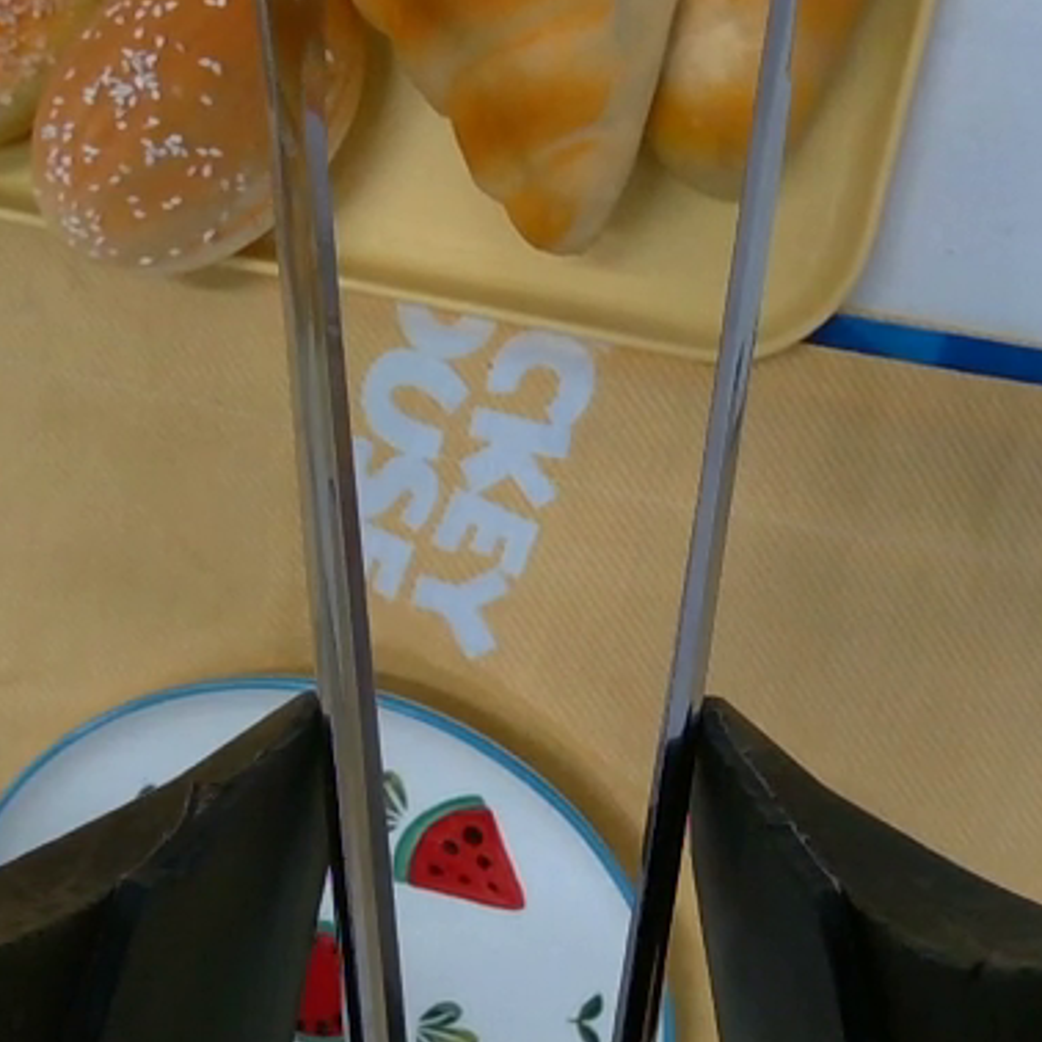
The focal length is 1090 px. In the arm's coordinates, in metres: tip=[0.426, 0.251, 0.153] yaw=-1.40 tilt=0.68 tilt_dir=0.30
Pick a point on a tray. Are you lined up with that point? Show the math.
Tray: pixel (420, 238)
Spot straight below the gripper: (585, 551)
Offset right in the picture ≈ -0.041 m
Offset up in the picture ≈ 0.077 m
Picture right, in the arm's axes = (cos(yaw), sin(yaw)) = (cos(-1.40), sin(-1.40)) = (0.170, -0.985)
Picture up, in the arm's axes = (-sin(yaw), cos(yaw)) = (0.985, 0.170)
Move = offset right * picture right + offset up * picture up = -0.041 * (0.170, -0.985) + 0.077 * (0.985, 0.170) = (0.069, 0.053) m
Target = tip + move = (0.426, 0.251) + (0.069, 0.053) = (0.495, 0.304) m
Distance to move = sqrt(0.069^2 + 0.053^2) = 0.087 m
Lined up (within 0.02 m)? 0.087 >= 0.02, so no
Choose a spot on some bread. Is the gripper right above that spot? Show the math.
Bread: pixel (701, 122)
Spot straight below the gripper: (585, 551)
Offset right in the picture ≈ 0.026 m
Offset up in the picture ≈ 0.098 m
Picture right, in the arm's axes = (cos(yaw), sin(yaw)) = (cos(-1.40), sin(-1.40)) = (0.170, -0.985)
Picture up, in the arm's axes = (-sin(yaw), cos(yaw)) = (0.985, 0.170)
Move = offset right * picture right + offset up * picture up = 0.026 * (0.170, -0.985) + 0.098 * (0.985, 0.170) = (0.101, -0.009) m
Target = tip + move = (0.426, 0.251) + (0.101, -0.009) = (0.527, 0.242) m
Distance to move = sqrt(0.101^2 + (-0.009)^2) = 0.101 m
Lined up (within 0.02 m)? 0.101 >= 0.02, so no
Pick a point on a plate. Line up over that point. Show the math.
Plate: pixel (511, 933)
Spot straight below the gripper: (585, 551)
Offset right in the picture ≈ -0.020 m
Offset up in the picture ≈ -0.107 m
Picture right, in the arm's axes = (cos(yaw), sin(yaw)) = (cos(-1.40), sin(-1.40)) = (0.170, -0.985)
Picture up, in the arm's axes = (-sin(yaw), cos(yaw)) = (0.985, 0.170)
Move = offset right * picture right + offset up * picture up = -0.020 * (0.170, -0.985) + (-0.107) * (0.985, 0.170) = (-0.109, 0.002) m
Target = tip + move = (0.426, 0.251) + (-0.109, 0.002) = (0.317, 0.253) m
Distance to move = sqrt((-0.109)^2 + 0.002^2) = 0.109 m
Lined up to begin with (within 0.02 m)? 0.109 >= 0.02, so no
